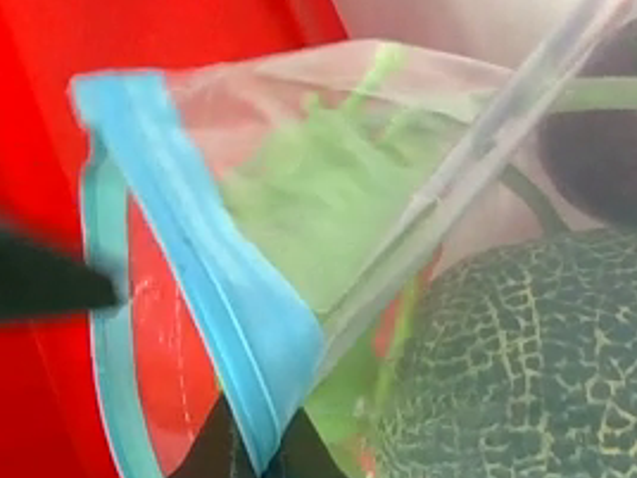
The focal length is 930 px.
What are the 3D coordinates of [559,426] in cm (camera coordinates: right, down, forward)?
(5.2, 4.1, 20.1)

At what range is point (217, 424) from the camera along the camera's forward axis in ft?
0.41

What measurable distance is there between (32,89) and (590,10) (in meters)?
0.31

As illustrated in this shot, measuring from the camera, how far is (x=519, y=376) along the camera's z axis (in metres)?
0.21

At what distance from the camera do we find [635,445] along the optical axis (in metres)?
0.20

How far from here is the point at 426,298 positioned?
0.22 metres

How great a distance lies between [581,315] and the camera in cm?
21.2

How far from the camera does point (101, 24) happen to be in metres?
0.49

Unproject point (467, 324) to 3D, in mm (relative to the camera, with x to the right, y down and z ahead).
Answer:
(34, 20, 214)

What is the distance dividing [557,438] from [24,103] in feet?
1.35

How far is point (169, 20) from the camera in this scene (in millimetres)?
465

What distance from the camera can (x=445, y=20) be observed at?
0.39m

